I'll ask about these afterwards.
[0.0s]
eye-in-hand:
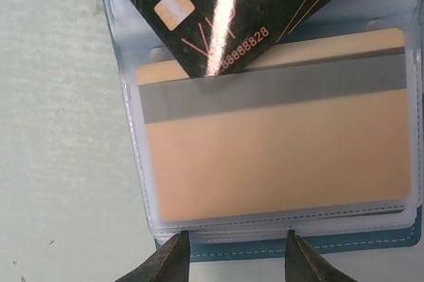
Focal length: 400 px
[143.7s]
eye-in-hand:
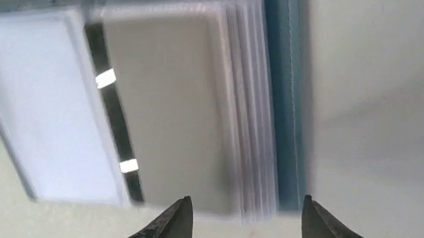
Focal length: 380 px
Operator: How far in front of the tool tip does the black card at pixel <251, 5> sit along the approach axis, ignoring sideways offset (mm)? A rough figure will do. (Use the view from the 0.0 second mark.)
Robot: approx. 35 mm
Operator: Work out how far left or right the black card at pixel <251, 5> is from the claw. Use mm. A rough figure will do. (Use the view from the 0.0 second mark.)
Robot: right by 5 mm
